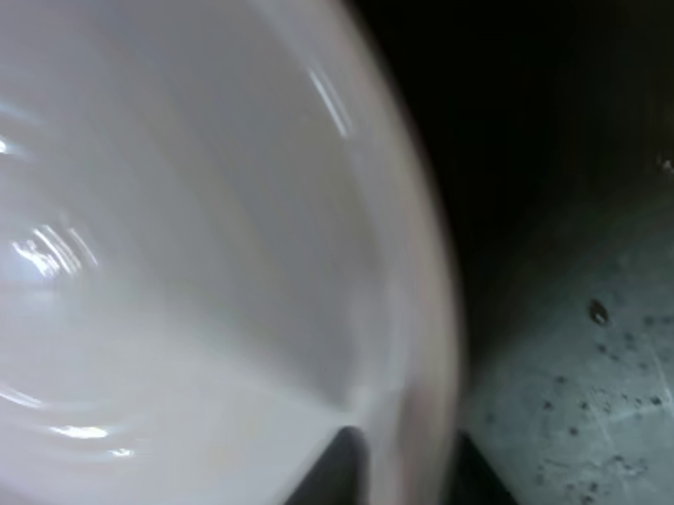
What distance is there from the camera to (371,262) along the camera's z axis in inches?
3.79

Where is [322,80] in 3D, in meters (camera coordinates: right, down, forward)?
(-0.002, -0.028, 0.089)

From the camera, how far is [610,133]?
7.5cm

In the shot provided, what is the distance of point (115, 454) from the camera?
0.124 m

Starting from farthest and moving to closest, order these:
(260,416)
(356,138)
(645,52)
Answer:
(260,416), (356,138), (645,52)

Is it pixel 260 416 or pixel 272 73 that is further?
pixel 260 416

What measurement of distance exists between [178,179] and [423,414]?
2.50 inches

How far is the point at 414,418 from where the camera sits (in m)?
0.102

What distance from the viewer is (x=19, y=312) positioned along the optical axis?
0.117 metres

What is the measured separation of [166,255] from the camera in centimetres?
10.8

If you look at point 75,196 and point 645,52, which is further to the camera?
point 75,196

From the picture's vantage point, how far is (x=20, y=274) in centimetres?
11.4

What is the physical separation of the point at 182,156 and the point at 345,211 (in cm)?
3.1

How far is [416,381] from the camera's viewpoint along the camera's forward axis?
101mm

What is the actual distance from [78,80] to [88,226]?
0.089 ft

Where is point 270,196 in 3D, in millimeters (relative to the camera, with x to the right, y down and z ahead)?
(-11, -10, 97)

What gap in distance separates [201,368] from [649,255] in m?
0.087

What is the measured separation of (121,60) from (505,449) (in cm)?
10.0

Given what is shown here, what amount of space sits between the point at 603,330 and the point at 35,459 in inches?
4.84

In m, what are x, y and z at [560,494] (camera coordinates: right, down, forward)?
(0.044, 0.048, 0.101)

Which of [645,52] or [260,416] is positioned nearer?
[645,52]

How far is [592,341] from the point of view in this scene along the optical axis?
0.088 metres

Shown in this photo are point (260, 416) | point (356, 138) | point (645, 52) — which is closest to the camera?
point (645, 52)
